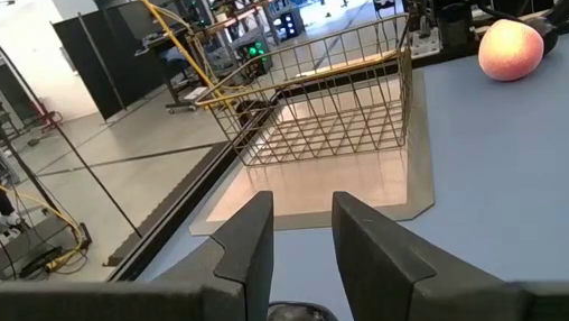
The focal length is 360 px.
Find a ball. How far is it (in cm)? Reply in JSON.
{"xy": [511, 42], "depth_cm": 47.4}
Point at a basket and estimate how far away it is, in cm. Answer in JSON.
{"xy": [339, 86], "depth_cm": 75.2}
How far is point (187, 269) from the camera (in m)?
0.062
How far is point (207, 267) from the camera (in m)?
0.062
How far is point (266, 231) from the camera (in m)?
0.080
